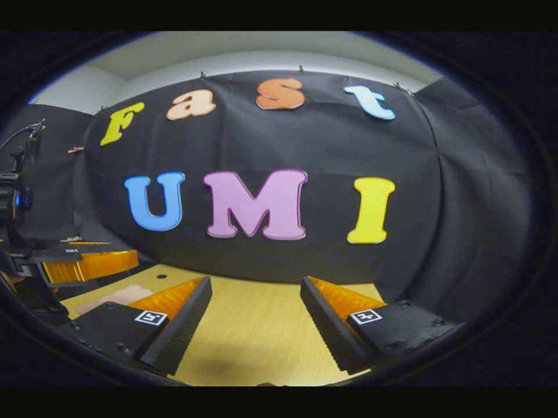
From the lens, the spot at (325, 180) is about 60.9 centimetres away.
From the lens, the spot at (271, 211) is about 64.0 centimetres away.
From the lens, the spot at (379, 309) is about 7.0 centimetres away.
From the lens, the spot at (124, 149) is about 56.3 centimetres away.
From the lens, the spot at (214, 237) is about 68.5 centimetres away.
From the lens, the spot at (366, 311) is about 7.2 centimetres away.
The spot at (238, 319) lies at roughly 50.0 centimetres from the camera.
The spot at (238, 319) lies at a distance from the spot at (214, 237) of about 39.0 centimetres.
